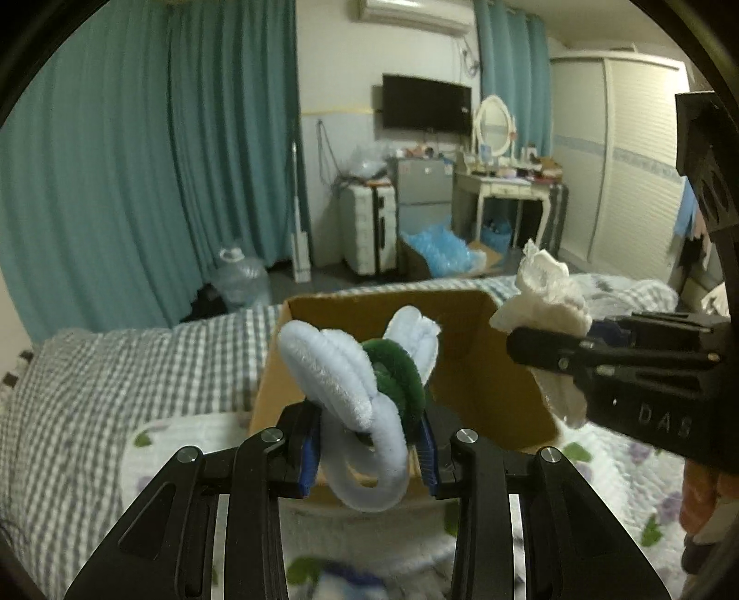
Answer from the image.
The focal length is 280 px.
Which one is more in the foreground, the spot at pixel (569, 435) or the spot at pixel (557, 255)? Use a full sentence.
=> From the camera's viewpoint, the closer of the spot at pixel (569, 435) and the spot at pixel (557, 255) is the spot at pixel (569, 435).
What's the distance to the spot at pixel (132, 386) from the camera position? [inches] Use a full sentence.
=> The depth at the spot at pixel (132, 386) is 11.7 inches.
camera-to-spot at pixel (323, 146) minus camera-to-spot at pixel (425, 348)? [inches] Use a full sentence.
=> Seen from the camera, the spot at pixel (323, 146) lies further off than the spot at pixel (425, 348) by about 62.1 inches.
